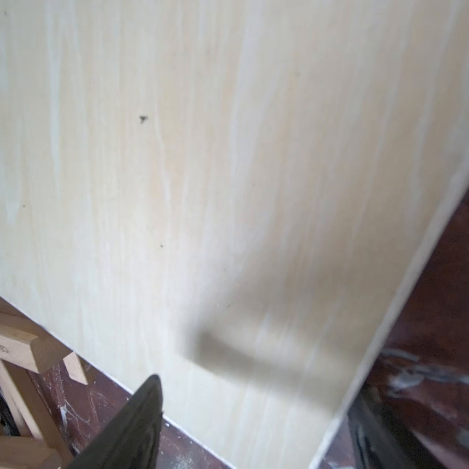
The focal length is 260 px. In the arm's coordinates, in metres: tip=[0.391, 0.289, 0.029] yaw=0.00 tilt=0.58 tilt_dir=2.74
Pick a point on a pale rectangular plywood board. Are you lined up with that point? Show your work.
Pale rectangular plywood board: at (196, 174)
Spot straight below the gripper: (253, 386)
Offset right in the image ≈ -0.017 m
Offset up in the image ≈ 0.070 m
Image right, in the arm's axes = (cos(yaw), sin(yaw)) = (cos(0.00), sin(0.00)) = (1.000, 0.000)
Image up, in the arm's axes = (-sin(yaw), cos(yaw)) = (0.000, 1.000)
Move = offset right × image right + offset up × image up = -0.017 × (1.000, 0.000) + 0.070 × (0.000, 1.000) = (-0.017, 0.070) m
Goal = tip + move = (0.391, 0.289) + (-0.017, 0.070) = (0.374, 0.359) m
Length of the move = √((-0.017)² + 0.070²) = 0.072 m
Lined up (within 0.02 m)? 0.072 ≥ 0.02, so no
